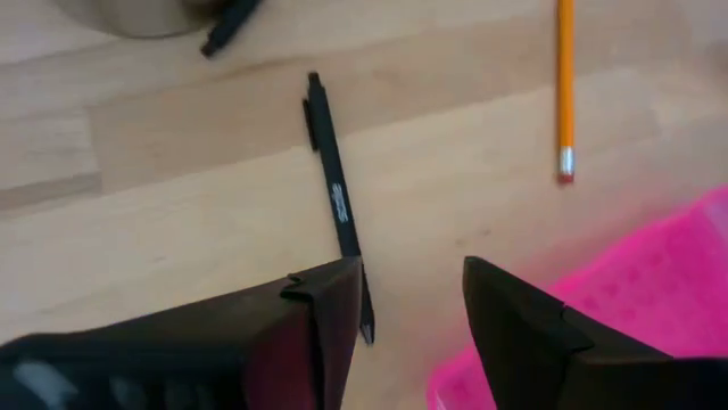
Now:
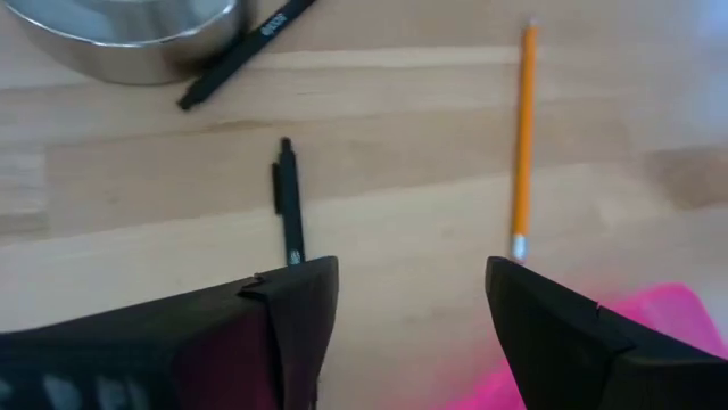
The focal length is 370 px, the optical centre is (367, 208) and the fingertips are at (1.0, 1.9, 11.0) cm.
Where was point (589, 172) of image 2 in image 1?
[640, 73]
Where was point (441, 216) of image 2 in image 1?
[481, 137]
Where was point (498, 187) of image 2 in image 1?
[540, 100]
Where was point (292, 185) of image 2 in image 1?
[326, 119]
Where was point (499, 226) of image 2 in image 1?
[544, 140]
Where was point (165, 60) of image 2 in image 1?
[183, 8]
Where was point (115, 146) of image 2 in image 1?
[149, 100]
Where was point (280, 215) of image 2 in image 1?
[318, 151]
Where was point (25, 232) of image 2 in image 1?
[82, 192]
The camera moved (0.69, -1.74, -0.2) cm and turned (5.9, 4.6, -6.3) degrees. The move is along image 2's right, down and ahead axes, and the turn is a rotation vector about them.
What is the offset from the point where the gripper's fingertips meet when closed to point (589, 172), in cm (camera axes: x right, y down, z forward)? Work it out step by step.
Match in image 1: (640, 73)
Lens distortion: small
Corrected for the turn = (640, 73) rotated by (-5.9, -4.6, 6.3) degrees = (600, 147)
Disparity in y = 147 - 172 = -25 px
Pixels from centre = 147 - 208 = -61 px
Depth = (focal length × move down - pixels from centre × move ahead) / disparity = (370 × (-1.74) - (-61) × (-0.2)) / (-25) = (-643.8 - 12.2) / (-25) = -656 / (-25) = 26.2 cm
Right of the camera ≈ 15.9 cm
Down from the camera ≈ -2.6 cm
From the fingertips = (right, down, depth) - fingertips = (15.9, -2.6, 26.2) - (1.0, 1.9, 11.0) = (14.9, -4.5, 15.2) cm
If I closed now, would that point be between the fingertips? no
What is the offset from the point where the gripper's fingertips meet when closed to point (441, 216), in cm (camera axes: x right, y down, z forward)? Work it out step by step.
Match in image 1: (481, 137)
Lens distortion: small
Corrected for the turn = (481, 137) rotated by (-5.9, -4.6, 6.3) degrees = (453, 188)
Disparity in y = 188 - 216 = -28 px
Pixels from centre = 188 - 208 = -20 px
Depth = (focal length × move down - pixels from centre × move ahead) / disparity = (370 × (-1.74) - (-20) × (-0.2)) / (-28) = (-643.8 - 4) / (-28) = -647.8 / (-28) = 23.1 cm
Right of the camera = (x - centre x) × depth / focal length = (441 - 367) × 23.1 / 370 = 4.6 cm
Down from the camera = (y - centre y) × depth / focal length = (216 - 208) × 23.1 / 370 = 0.5 cm
From the fingertips = (right, down, depth) - fingertips = (4.6, 0.5, 23.1) - (1.0, 1.9, 11.0) = (3.6, -1.4, 12.1) cm
If I closed now, would that point be between the fingertips? no
